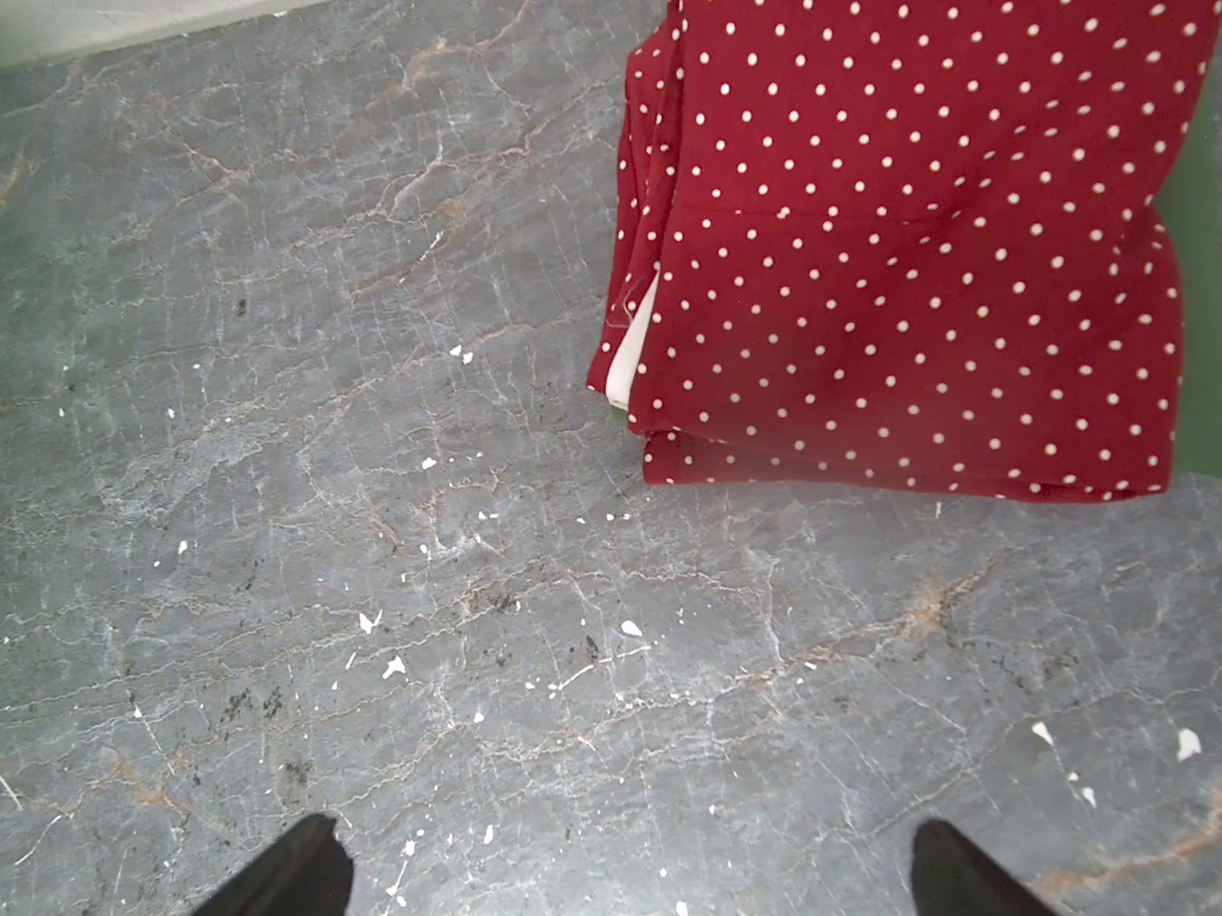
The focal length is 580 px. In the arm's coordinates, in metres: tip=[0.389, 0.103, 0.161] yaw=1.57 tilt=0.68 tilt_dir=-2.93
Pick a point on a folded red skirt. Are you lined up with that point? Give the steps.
Folded red skirt: pixel (911, 264)
Spot straight below the gripper: (695, 721)
Gap right in the picture ≈ 0.080 m
Gap up in the picture ≈ 0.149 m
Picture right, in the arm's axes = (cos(yaw), sin(yaw)) = (cos(1.57), sin(1.57)) = (0.001, 1.000)
Picture up, in the arm's axes = (-sin(yaw), cos(yaw)) = (-1.000, 0.001)
Move = gap right × picture right + gap up × picture up = 0.080 × (0.001, 1.000) + 0.149 × (-1.000, 0.001) = (-0.149, 0.080) m
Target = tip + move = (0.389, 0.103) + (-0.149, 0.080) = (0.240, 0.183) m
Distance to move = √((-0.149)² + 0.080²) = 0.169 m
Lined up (within 0.02 m)? 0.169 ≥ 0.02, so no
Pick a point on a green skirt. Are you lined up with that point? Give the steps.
Green skirt: pixel (1200, 372)
Spot straight below the gripper: (695, 721)
Gap right in the picture ≈ 0.199 m
Gap up in the picture ≈ 0.129 m
Picture right, in the arm's axes = (cos(yaw), sin(yaw)) = (cos(1.57), sin(1.57)) = (0.001, 1.000)
Picture up, in the arm's axes = (-sin(yaw), cos(yaw)) = (-1.000, 0.001)
Move = gap right × picture right + gap up × picture up = 0.199 × (0.001, 1.000) + 0.129 × (-1.000, 0.001) = (-0.129, 0.199) m
Target = tip + move = (0.389, 0.103) + (-0.129, 0.199) = (0.260, 0.302) m
Distance to move = √((-0.129)² + 0.199²) = 0.237 m
Lined up (within 0.02 m)? 0.237 ≥ 0.02, so no
